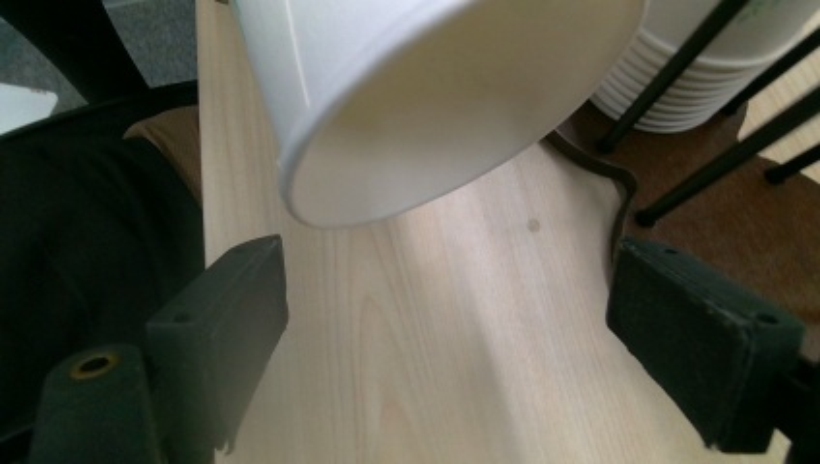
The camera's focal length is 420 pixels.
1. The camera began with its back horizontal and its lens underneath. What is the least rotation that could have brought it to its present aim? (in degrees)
19
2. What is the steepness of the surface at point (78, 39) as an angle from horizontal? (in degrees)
89
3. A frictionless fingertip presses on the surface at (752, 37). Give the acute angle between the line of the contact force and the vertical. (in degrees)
82
